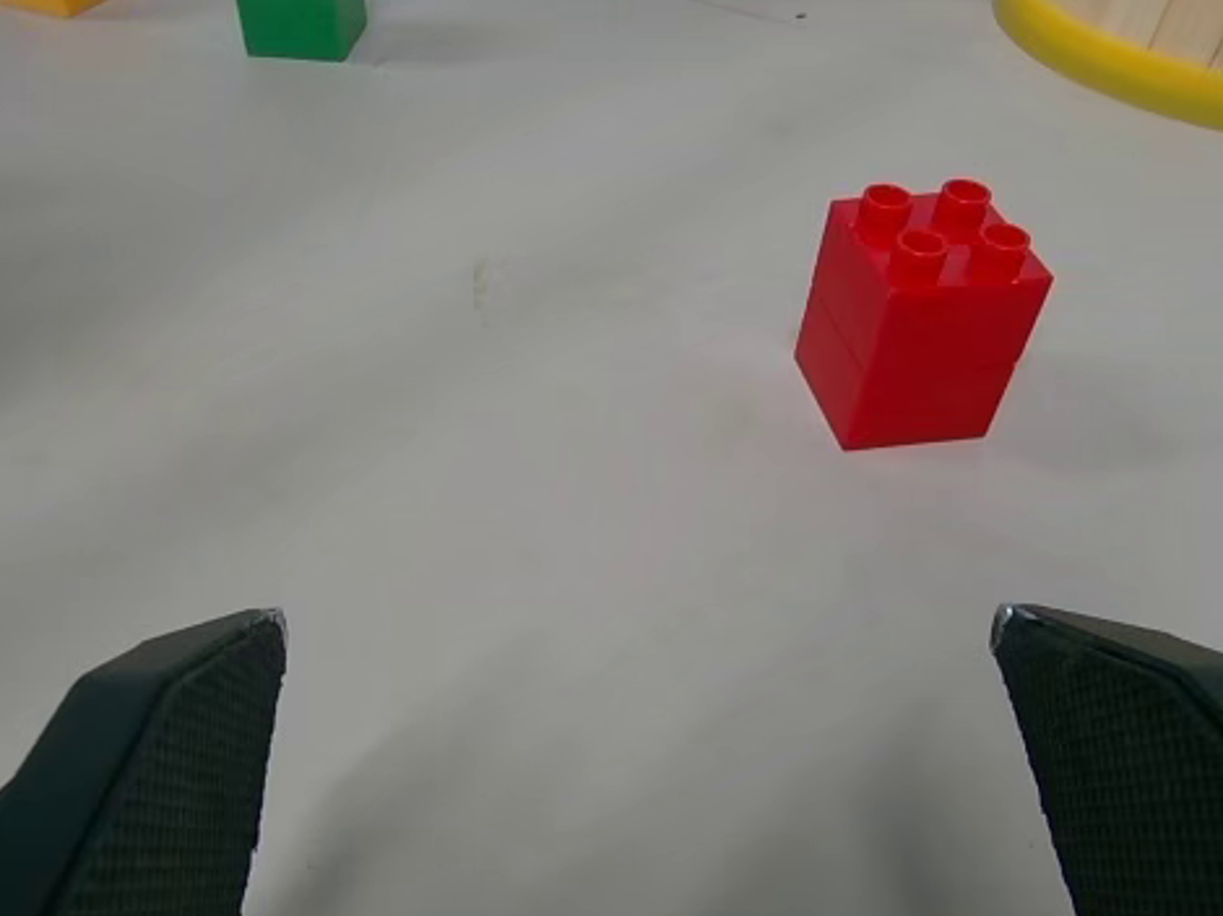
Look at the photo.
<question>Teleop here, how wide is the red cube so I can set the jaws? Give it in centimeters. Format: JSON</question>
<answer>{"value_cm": 3.9}</answer>
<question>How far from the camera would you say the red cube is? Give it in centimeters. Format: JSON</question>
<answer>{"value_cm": 16.9}</answer>
